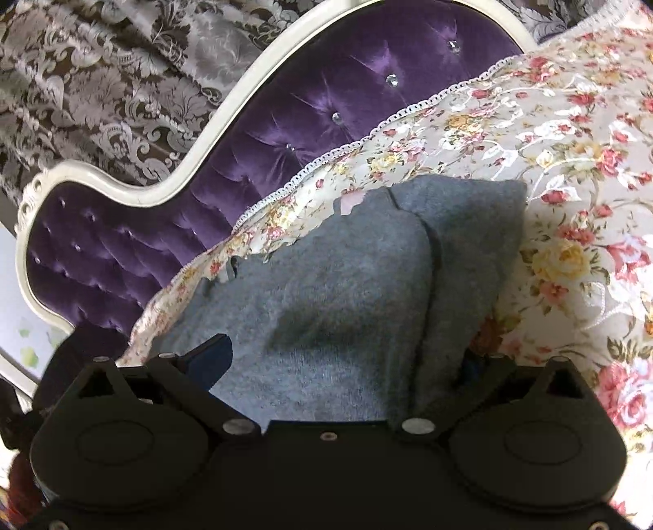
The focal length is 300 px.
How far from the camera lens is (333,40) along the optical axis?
316mm

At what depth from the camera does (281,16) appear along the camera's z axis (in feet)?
1.08

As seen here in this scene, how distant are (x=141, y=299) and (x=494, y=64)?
33.40 inches

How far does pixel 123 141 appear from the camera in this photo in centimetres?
46.8

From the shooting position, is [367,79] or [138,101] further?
[138,101]

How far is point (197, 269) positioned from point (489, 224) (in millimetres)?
457

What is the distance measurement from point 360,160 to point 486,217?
0.636ft

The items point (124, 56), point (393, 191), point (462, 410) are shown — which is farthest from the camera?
point (124, 56)

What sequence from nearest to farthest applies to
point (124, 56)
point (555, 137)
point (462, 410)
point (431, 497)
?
point (431, 497) < point (462, 410) < point (555, 137) < point (124, 56)

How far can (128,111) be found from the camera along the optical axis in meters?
0.45

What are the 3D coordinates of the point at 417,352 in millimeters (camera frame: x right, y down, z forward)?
(34, 33, 112)

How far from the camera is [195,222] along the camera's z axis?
550 mm

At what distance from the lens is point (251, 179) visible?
18.08 inches

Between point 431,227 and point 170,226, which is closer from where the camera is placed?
point 431,227

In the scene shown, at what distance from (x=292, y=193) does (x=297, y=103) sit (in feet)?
0.45

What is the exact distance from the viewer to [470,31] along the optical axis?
0.27m

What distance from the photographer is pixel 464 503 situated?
0.04 metres

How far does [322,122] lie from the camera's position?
382mm

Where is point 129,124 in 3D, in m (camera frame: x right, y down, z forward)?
(-0.398, -0.284, 0.457)

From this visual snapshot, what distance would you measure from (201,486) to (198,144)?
54.3 cm

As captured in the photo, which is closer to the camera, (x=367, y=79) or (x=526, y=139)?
(x=526, y=139)

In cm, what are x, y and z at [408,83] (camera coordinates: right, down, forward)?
(10.0, -23.5, 32.9)

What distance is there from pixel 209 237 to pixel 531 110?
1.818 feet
